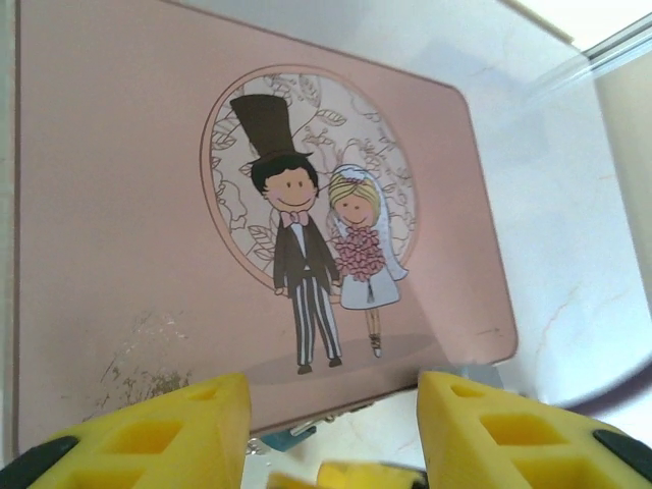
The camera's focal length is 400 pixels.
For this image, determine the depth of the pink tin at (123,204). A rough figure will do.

14 cm.

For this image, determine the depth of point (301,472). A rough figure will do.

24 cm.

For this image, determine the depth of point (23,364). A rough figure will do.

11 cm.

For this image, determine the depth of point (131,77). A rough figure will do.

15 cm.

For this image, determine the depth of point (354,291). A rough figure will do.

18 cm.

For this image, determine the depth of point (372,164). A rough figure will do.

21 cm.

